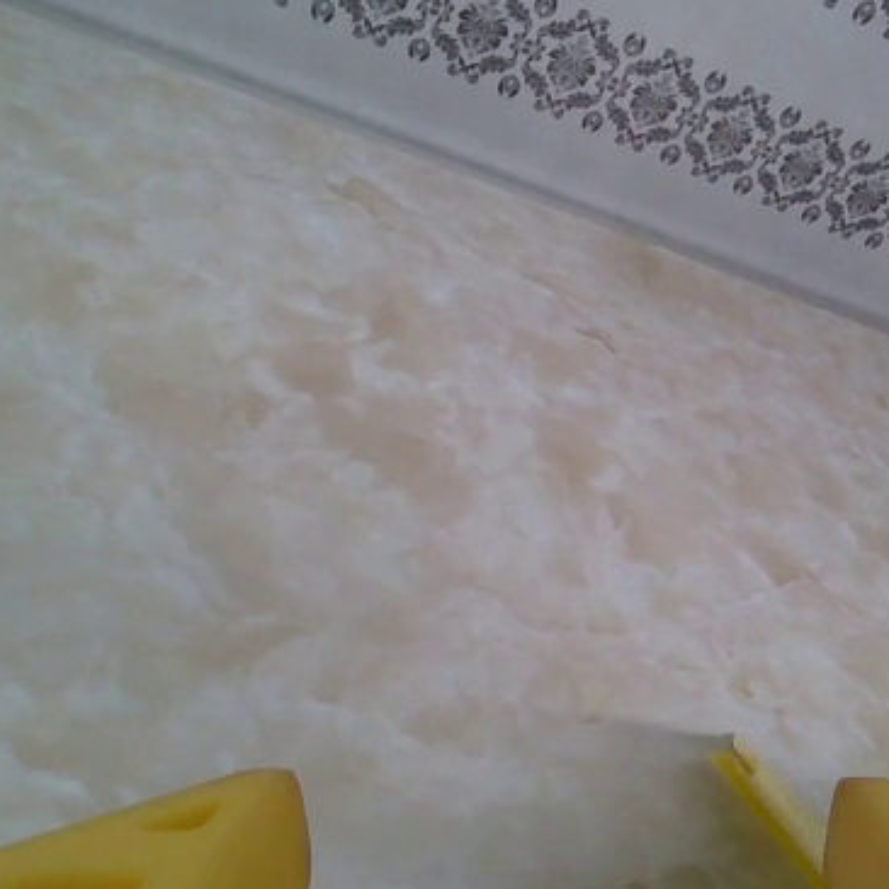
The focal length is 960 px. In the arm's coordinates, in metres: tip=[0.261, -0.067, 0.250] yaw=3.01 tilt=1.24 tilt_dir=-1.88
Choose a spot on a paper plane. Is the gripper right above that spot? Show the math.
Paper plane: at (771, 817)
Where the gripper would land: below the picture
Offset right in the picture ≈ 0.213 m
Offset up in the picture ≈ 0.125 m
Picture right, in the arm's axes = (cos(yaw), sin(yaw)) = (cos(3.01), sin(3.01)) = (-0.991, 0.131)
Picture up, in the arm's axes = (-sin(yaw), cos(yaw)) = (-0.131, -0.991)
Move = offset right · picture right + offset up · picture up = 0.213 · (-0.991, 0.131) + 0.125 · (-0.131, -0.991) = (-0.227, -0.096) m
Target = tip + move = (0.261, -0.067) + (-0.227, -0.096) = (0.034, -0.163) m
Length of the move = √((-0.227)² + (-0.096)²) = 0.246 m
Lined up (within 0.02 m)? 0.246 ≥ 0.02, so no
